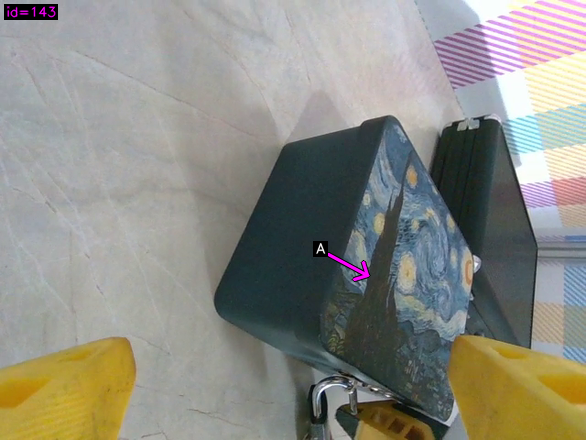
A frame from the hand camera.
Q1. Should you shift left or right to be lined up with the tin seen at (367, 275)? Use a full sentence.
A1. Relative to my fingers, the tin seen at (367, 275) is on my right.

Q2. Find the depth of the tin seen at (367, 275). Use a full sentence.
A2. In this image, the depth of the tin seen at (367, 275) is roughly 16.9 centimeters.

